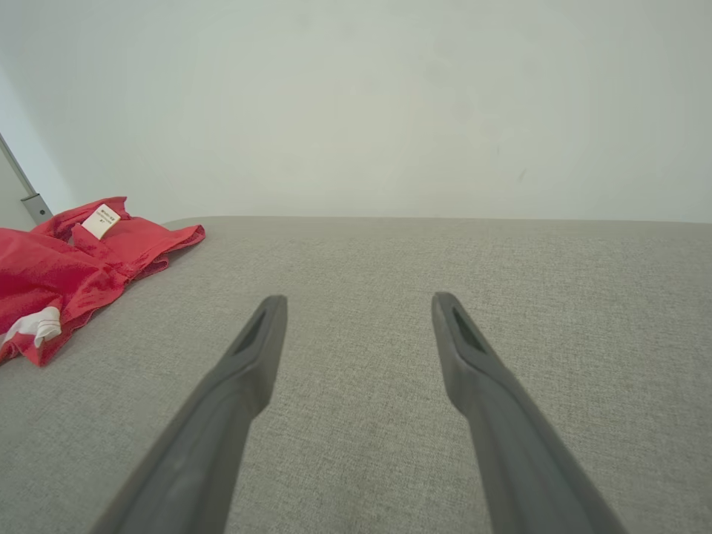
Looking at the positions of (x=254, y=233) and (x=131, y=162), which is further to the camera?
(x=131, y=162)

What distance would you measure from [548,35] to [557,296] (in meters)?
0.37

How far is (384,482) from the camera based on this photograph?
0.16m

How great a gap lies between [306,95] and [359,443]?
57.8 cm

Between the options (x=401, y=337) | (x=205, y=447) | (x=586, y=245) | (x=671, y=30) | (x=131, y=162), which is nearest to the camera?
(x=205, y=447)

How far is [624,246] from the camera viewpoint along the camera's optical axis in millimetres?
294

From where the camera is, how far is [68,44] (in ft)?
2.60

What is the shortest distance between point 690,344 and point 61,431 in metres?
0.40

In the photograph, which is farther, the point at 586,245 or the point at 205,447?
the point at 586,245

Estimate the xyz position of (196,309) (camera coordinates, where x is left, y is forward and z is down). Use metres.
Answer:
(0.141, 0.324, 0.038)

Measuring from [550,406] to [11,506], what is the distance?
1.034ft

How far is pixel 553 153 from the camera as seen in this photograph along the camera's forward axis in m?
0.50

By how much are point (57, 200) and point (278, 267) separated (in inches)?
41.14

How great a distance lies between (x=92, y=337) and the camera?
326 millimetres

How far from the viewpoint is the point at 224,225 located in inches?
21.28

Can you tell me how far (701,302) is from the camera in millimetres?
215

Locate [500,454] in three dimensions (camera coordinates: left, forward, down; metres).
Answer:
(-0.026, 0.062, 0.034)

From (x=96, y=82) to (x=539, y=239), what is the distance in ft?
3.10

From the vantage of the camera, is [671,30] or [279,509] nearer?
[279,509]

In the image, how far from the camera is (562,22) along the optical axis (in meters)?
0.43

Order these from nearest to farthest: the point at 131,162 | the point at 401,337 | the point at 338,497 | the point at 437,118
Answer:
the point at 338,497, the point at 401,337, the point at 437,118, the point at 131,162

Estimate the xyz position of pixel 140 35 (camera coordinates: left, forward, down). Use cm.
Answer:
(39.8, 70.2, -42.8)

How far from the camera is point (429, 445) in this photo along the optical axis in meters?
0.17
